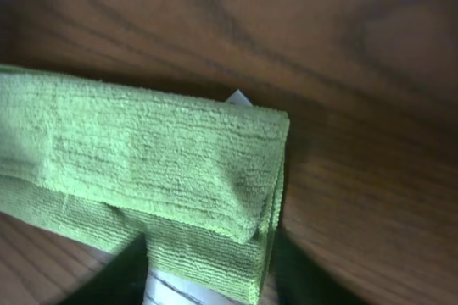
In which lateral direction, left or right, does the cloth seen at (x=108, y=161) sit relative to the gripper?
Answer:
Left.
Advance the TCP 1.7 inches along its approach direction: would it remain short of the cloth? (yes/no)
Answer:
Yes.
